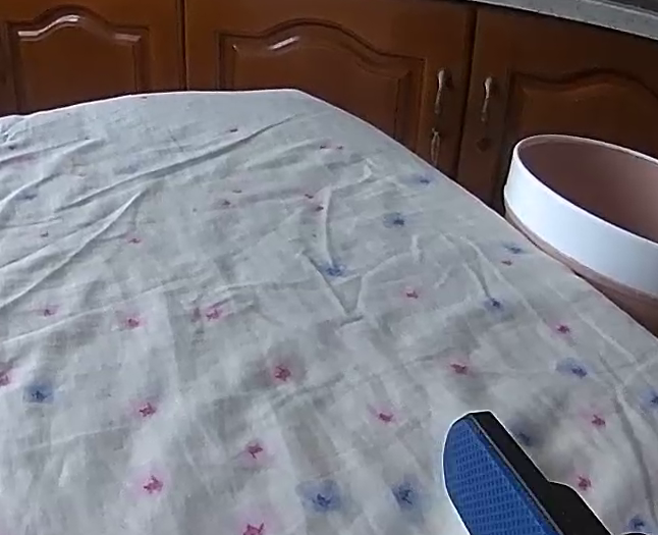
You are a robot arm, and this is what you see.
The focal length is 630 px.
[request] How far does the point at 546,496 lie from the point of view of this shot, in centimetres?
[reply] ~8.9 cm.
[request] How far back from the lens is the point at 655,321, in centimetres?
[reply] ~34.1 cm.
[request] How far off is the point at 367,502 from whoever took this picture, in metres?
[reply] ~0.205 m.
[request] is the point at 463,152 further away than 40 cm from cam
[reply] Yes.
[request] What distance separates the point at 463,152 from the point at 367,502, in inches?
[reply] ~31.0 in.
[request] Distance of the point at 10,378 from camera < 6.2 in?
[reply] No.
